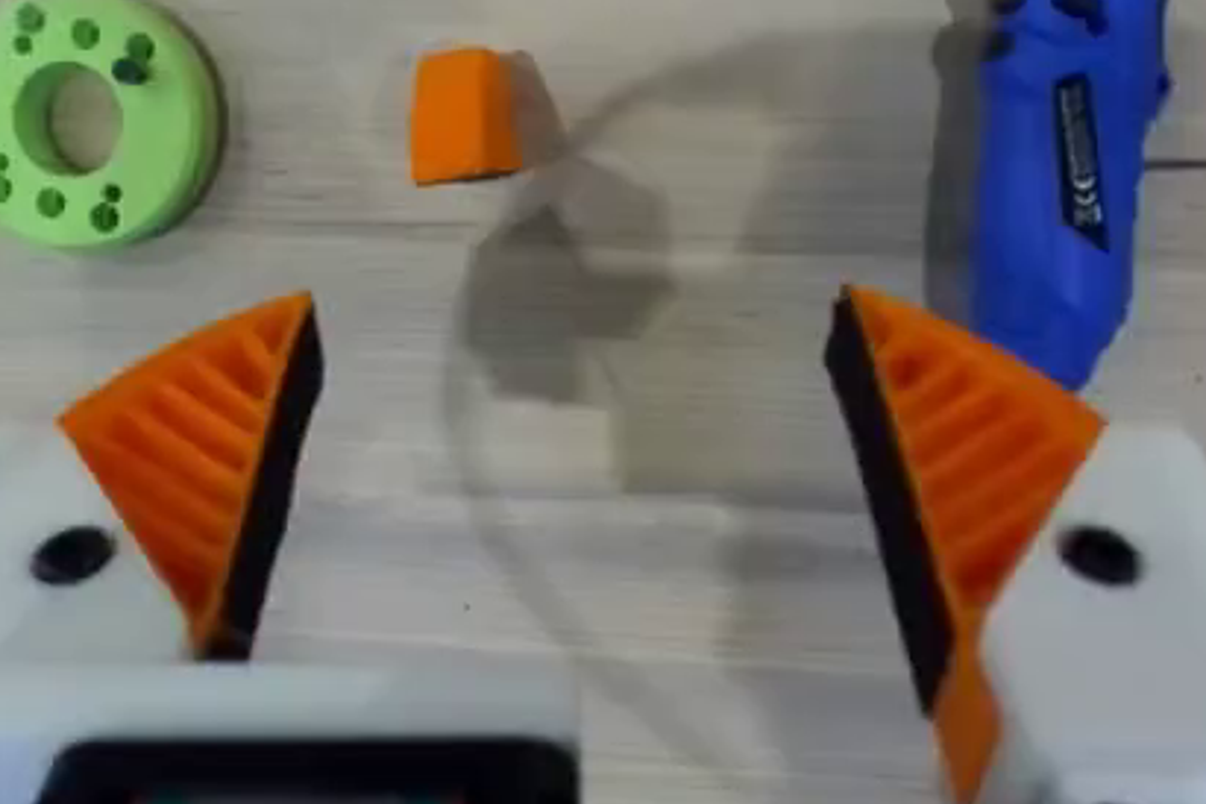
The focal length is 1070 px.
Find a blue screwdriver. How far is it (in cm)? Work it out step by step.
Location: (1087, 51)
Opposite edges: (983, 55), (1170, 79)
Apparent span = √((1170 - 983)² + (79 - 55)²) = 189 px
True span ≈ 5.3 cm
Distance from the camera = focal length × true span / apparent span = 1070 × 5.3 / 189 = 30.0 cm
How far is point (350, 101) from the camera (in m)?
0.369
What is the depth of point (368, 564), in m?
0.386
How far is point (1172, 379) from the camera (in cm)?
35.6
